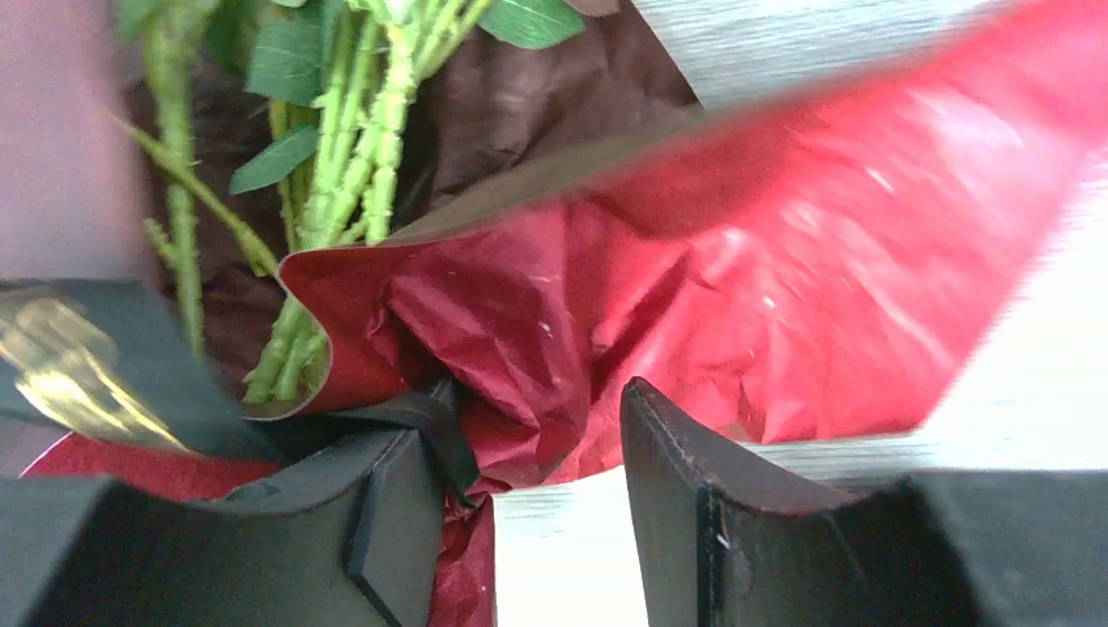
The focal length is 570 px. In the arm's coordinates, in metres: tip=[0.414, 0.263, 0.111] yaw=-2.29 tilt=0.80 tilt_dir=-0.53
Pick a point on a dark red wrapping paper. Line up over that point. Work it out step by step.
Dark red wrapping paper: at (779, 271)
Spot straight below the gripper: (540, 383)
Gap right in the image ~ 0.077 m
Gap up in the image ~ 0.030 m
Image right, in the arm's axes = (cos(yaw), sin(yaw)) = (cos(-2.29), sin(-2.29)) = (-0.659, -0.752)
Image up, in the arm's axes = (-sin(yaw), cos(yaw)) = (0.752, -0.659)
Move = gap right * image right + gap up * image up = 0.077 * (-0.659, -0.752) + 0.030 * (0.752, -0.659) = (-0.028, -0.078) m
Target = tip + move = (0.414, 0.263) + (-0.028, -0.078) = (0.386, 0.185) m
Distance to move = sqrt((-0.028)**2 + (-0.078)**2) = 0.083 m
Lined up before moving (within 0.02 m)? 0.083 >= 0.02, so no
